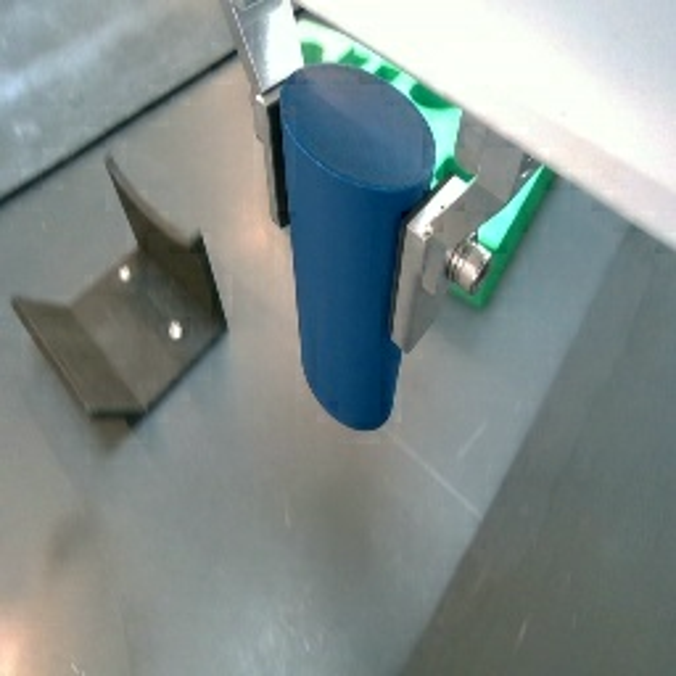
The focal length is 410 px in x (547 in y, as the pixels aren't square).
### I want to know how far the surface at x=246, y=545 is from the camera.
Approx. 24.7cm

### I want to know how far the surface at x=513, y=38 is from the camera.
Approx. 6.8cm

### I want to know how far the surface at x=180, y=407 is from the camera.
Approx. 29.6cm

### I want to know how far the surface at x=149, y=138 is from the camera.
Approx. 47.6cm

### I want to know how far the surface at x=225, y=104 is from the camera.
Approx. 50.3cm

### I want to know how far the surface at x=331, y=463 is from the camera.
Approx. 26.9cm

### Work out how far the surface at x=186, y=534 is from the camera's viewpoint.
Approx. 25.2cm

